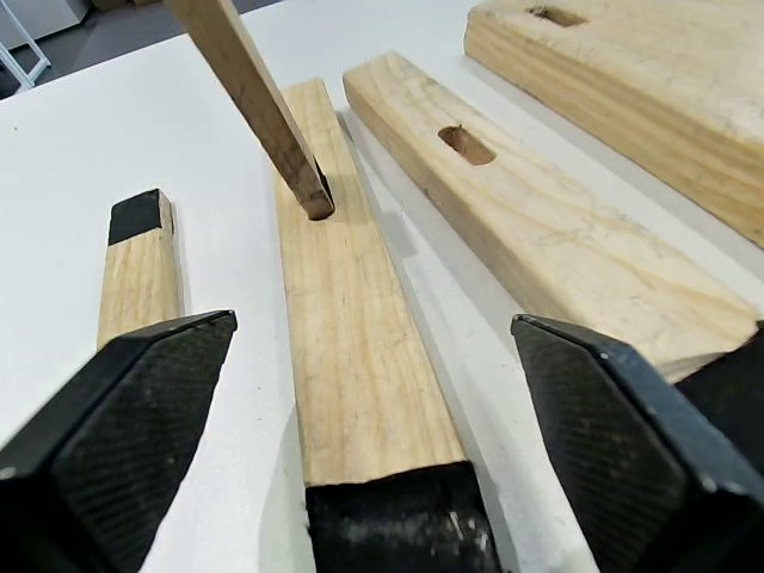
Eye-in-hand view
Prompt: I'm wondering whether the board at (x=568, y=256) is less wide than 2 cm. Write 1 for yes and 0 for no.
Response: 0

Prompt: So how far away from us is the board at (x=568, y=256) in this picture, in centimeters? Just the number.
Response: 10.8

